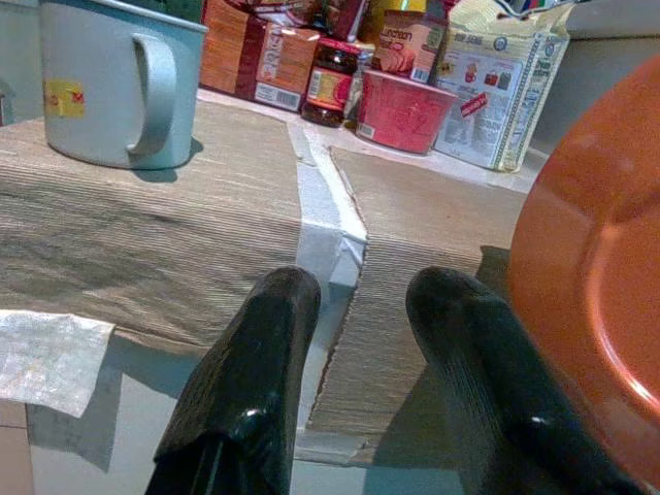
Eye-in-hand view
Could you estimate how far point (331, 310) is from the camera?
0.245 meters
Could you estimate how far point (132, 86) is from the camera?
0.199 meters
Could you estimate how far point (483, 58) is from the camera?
0.572 meters
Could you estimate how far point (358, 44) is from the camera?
0.602 meters
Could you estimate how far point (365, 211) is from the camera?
0.259 meters
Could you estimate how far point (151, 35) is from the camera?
0.197 meters
